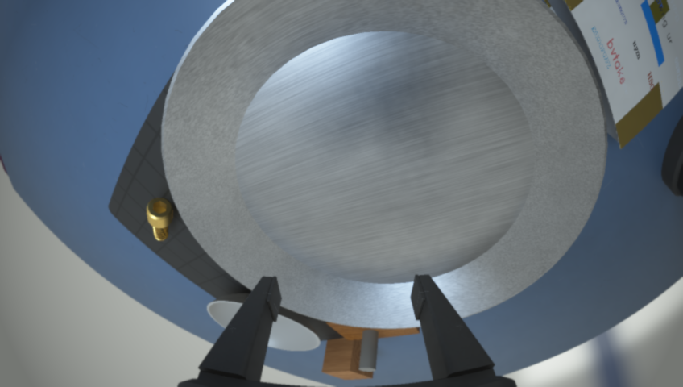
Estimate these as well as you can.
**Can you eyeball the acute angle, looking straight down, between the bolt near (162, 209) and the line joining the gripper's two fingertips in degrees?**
60

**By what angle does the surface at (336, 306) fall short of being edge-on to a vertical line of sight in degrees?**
48

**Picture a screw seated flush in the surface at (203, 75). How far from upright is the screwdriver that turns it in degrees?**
42

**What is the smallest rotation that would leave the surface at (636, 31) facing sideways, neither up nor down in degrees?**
90

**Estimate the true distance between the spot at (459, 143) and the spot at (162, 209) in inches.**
9.4

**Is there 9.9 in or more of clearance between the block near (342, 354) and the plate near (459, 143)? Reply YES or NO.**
NO

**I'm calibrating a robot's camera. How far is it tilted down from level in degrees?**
50

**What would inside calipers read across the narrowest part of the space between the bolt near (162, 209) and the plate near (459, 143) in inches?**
1.8

